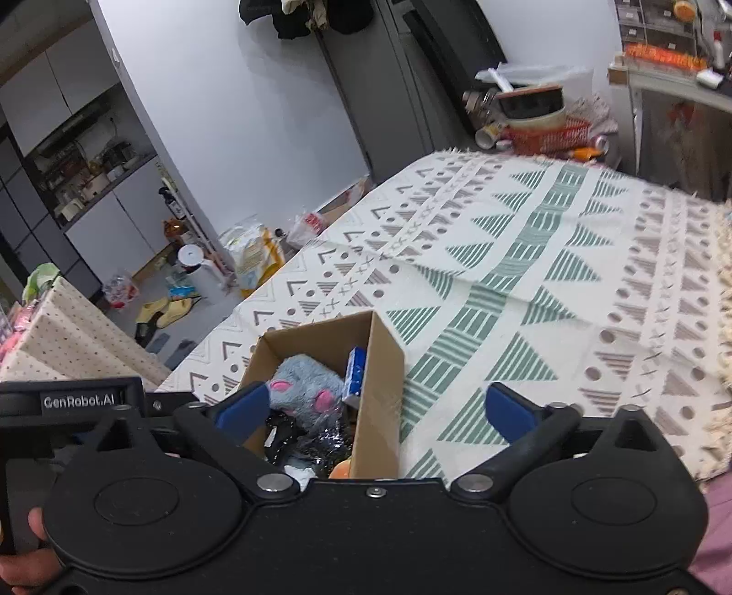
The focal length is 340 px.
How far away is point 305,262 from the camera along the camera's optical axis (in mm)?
653

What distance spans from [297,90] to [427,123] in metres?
0.650

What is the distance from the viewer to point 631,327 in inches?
12.30

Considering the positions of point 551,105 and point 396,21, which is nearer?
point 551,105

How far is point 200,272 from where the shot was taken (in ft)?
4.680

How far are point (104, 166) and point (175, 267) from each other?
47.61 inches

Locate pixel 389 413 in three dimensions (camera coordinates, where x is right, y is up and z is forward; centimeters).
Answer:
(1.2, -10.4, 30.4)

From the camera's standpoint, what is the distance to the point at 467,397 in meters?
0.338

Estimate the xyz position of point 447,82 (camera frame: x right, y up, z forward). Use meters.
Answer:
(0.194, 0.599, 0.784)

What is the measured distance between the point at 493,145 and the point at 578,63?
429mm

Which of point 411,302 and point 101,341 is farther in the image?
point 101,341

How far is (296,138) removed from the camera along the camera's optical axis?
1488 millimetres

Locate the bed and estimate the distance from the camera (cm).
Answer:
(572,275), 38.9 cm

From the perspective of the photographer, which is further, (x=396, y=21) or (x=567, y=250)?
(x=396, y=21)

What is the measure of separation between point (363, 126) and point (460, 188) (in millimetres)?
1232

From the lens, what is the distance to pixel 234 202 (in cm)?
138.9

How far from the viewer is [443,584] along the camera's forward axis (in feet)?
0.111

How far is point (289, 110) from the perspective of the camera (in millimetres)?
1407
